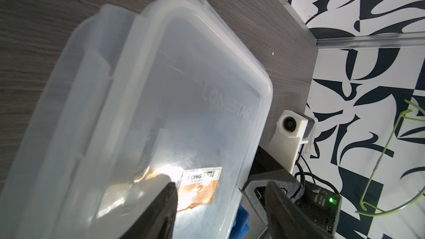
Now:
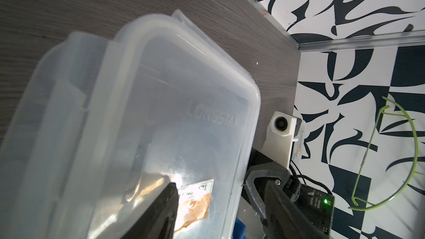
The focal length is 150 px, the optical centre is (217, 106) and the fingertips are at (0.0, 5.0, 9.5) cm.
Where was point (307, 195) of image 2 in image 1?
[312, 192]
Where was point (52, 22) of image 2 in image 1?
out of view
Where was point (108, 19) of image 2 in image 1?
out of view
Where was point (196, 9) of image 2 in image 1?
out of view
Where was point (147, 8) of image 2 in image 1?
out of view
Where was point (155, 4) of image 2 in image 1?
out of view
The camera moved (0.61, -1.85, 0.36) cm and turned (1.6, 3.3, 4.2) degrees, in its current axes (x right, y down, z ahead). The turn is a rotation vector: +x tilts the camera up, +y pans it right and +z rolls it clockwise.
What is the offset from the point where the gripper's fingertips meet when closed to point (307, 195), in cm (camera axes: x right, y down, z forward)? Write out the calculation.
Same point in image 1: (312, 192)
Lens distortion: small
Without the rotation = (312, 192) rotated by (-1.6, -3.3, -4.2) degrees = (308, 188)
Shift in y = 188 - 195 = -7 px, too small to triangulate
Estimated depth ~ 23.4 cm
Right of the camera ~ 14.0 cm
Down from the camera ~ 13.1 cm
Offset = (right, down, depth) - fingertips = (14.0, 13.1, 23.4) - (0.0, 5.0, 9.5) = (14.0, 8.1, 13.9) cm
Between the fingers? no
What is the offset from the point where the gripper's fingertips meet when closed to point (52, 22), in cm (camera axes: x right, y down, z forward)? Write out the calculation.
Same point in image 1: out of view, so can't triangulate
Estimated depth ~ 11.4 cm
Right of the camera ~ -12.6 cm
Down from the camera ~ -5.9 cm
Offset = (right, down, depth) - fingertips = (-12.6, -5.9, 11.4) - (0.0, 5.0, 9.5) = (-12.6, -10.9, 1.9) cm
Between the fingers? no
